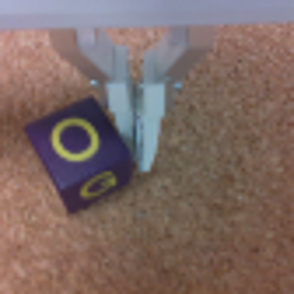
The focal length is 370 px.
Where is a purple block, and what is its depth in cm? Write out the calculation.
Pixel: (85, 155)
Endpoints: (47, 171), (118, 132)
Size in pixels = sqrt((118 - 47)^2 + (171 - 132)^2) = 81 px
Real size ≈ 3.2 cm
Distance = focal length * real size / size in pixels = 370 * 3.2 / 81 = 14.6 cm
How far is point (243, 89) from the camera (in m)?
0.216
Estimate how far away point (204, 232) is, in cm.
17.8
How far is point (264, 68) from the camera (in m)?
0.224
